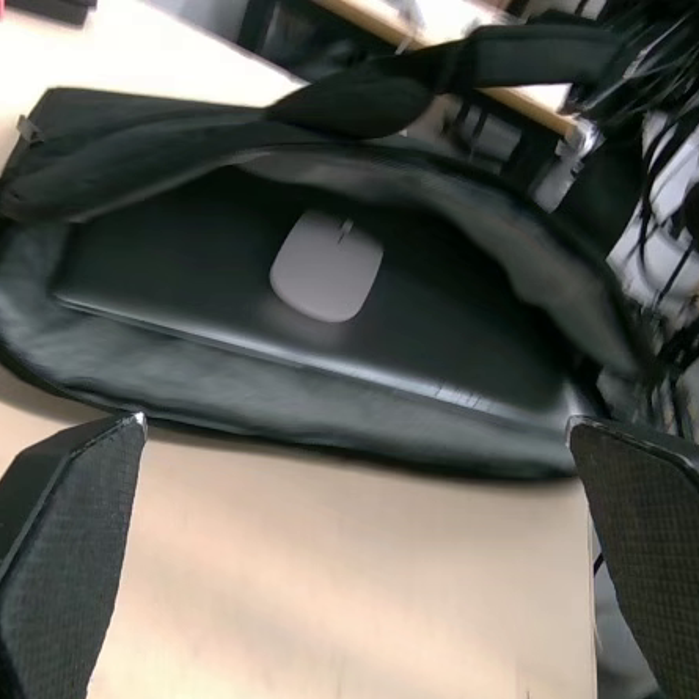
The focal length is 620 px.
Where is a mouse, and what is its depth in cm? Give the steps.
Position in the image: (327, 269)
Edges: (281, 245), (369, 289)
Apparent span = sqrt((369 - 281)^2 + (289 - 245)^2) = 98 px
True span ≈ 5.5 cm
Depth = focal length * true span / apparent span = 620 * 5.5 / 98 = 34.8 cm
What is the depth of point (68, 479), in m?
0.072
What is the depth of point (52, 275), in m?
0.286
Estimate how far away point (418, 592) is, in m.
0.249
